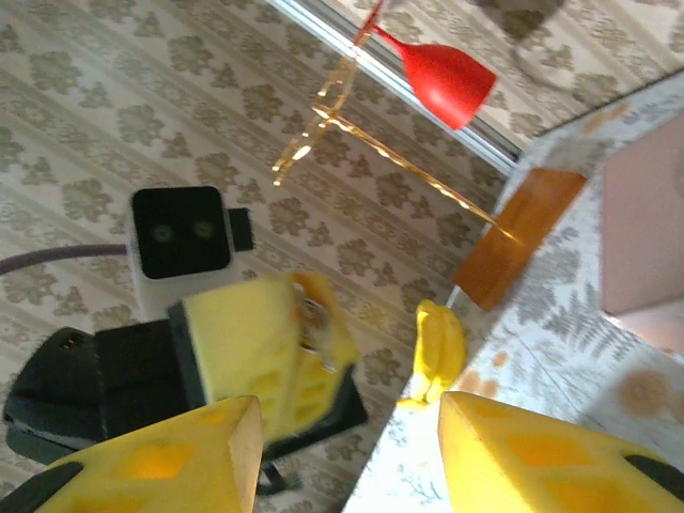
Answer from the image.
As far as I can tell, the small grey padlock at (312, 316) is 120 millimetres from the camera.
When the point at (664, 250) and the point at (310, 253) are compared by distance to the camera, the closer is the point at (664, 250).
As far as I can tell, the point at (271, 286) is 116 millimetres from the camera.
Going straight from the point at (368, 337) to the small grey padlock at (312, 316) covers 622 millimetres.
The point at (414, 212) appears at a camera distance of 764 millimetres.
The camera is separated from the point at (368, 337) by 727 millimetres.
Along the camera's viewing axis, the point at (555, 239) is 525 millimetres out.
